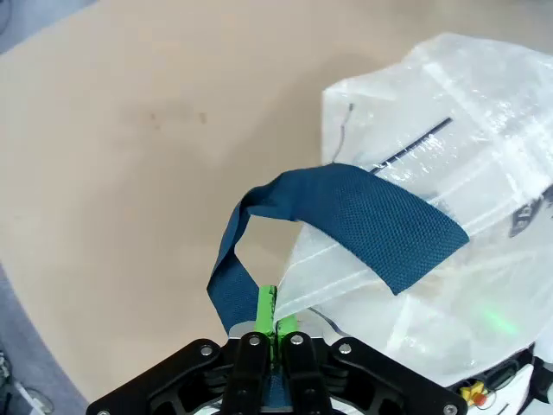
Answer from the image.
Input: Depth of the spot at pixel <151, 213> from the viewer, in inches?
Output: 14.3 inches
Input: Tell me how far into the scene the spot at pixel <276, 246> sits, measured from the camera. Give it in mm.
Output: 392 millimetres
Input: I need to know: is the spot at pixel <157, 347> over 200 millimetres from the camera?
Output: yes
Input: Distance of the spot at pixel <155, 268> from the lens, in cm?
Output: 38.2 centimetres
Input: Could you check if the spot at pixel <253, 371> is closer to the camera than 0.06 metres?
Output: no
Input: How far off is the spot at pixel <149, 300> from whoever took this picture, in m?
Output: 0.393 metres
